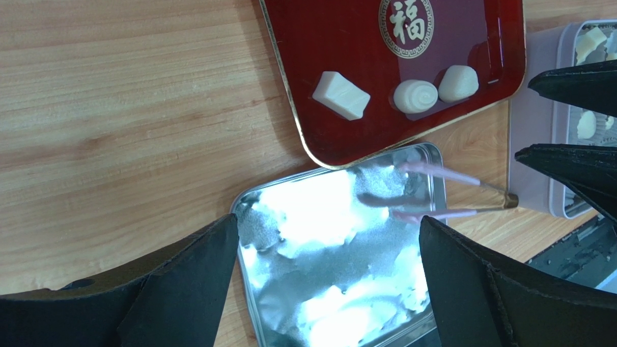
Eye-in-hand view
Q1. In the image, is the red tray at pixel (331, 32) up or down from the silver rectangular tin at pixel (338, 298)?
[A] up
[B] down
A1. A

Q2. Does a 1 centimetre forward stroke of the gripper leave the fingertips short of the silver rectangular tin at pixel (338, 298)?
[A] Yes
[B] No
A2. A

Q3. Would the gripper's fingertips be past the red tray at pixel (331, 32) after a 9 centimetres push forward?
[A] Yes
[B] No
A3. B

